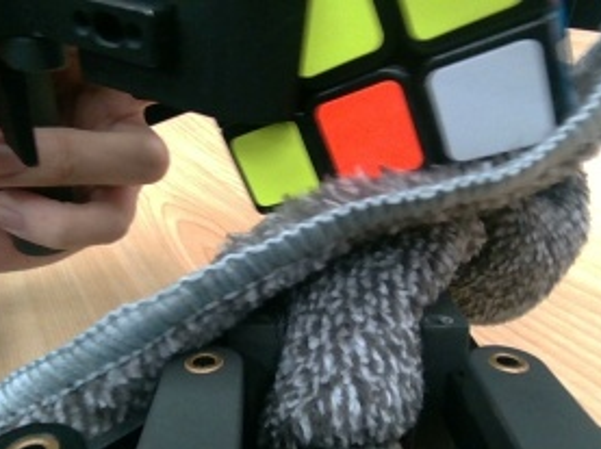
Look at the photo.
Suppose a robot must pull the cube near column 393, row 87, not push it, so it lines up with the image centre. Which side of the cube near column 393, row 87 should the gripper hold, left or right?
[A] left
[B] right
[A]

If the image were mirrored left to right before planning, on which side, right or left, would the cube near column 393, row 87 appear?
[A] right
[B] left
[B]

